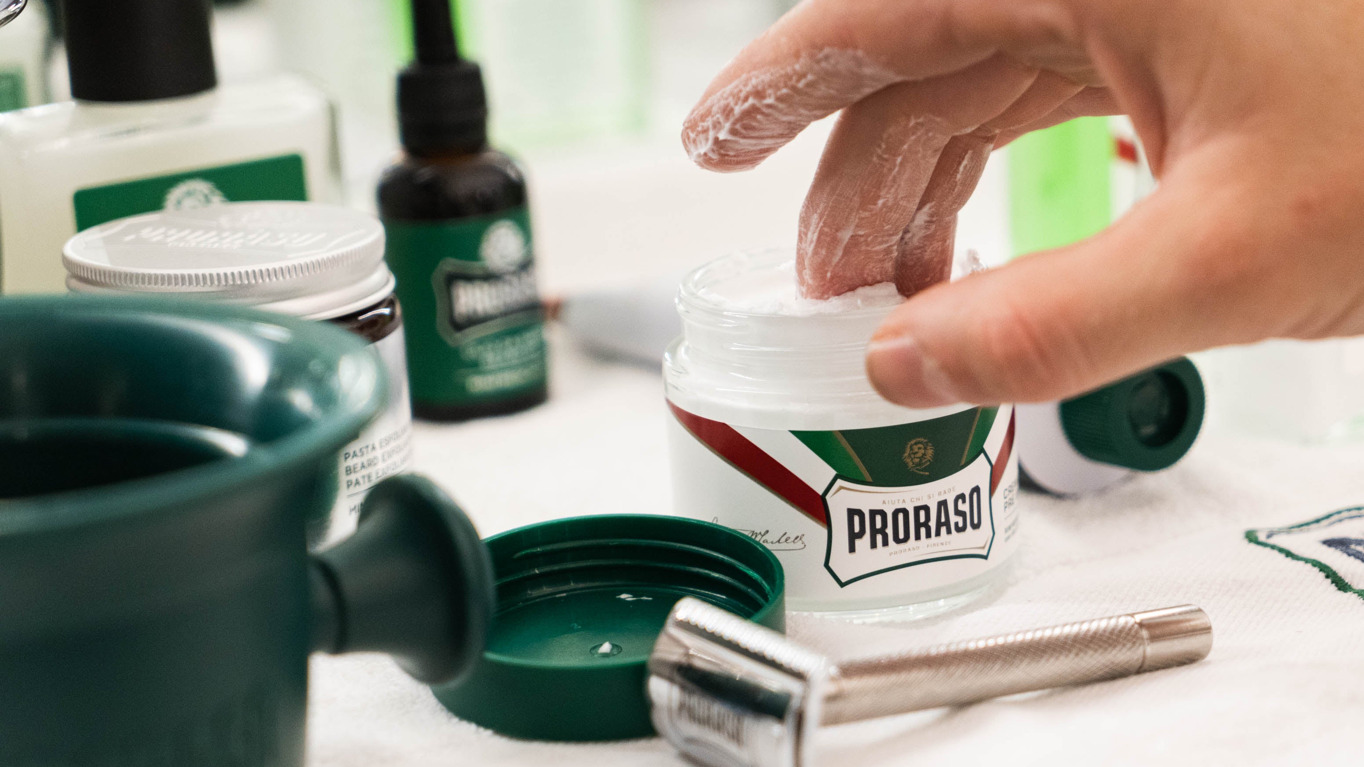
Looking at this photo, is the green plastic lid near column 598, row 619 or the brown dropper bottle near column 460, row 236 farther from where the picture was taken? Format: JSON -> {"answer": "brown dropper bottle"}
Looking at this picture, how long is the green plastic lid near column 598, row 619 (cm)? Format: JSON -> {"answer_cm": 6.1}
I'd like to know which is nearer the camera: the black dropper cap near column 439, row 79 or the white screw-on lid near column 240, row 255. Format: JSON -> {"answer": "white screw-on lid"}
